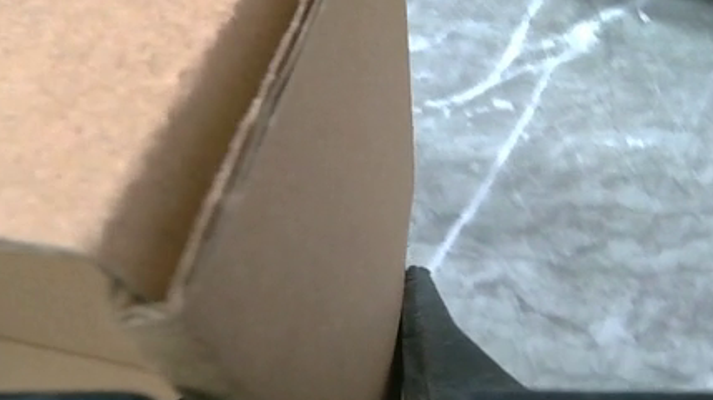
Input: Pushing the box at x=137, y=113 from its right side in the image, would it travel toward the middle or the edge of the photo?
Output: the edge
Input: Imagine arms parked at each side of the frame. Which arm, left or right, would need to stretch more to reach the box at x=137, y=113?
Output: right
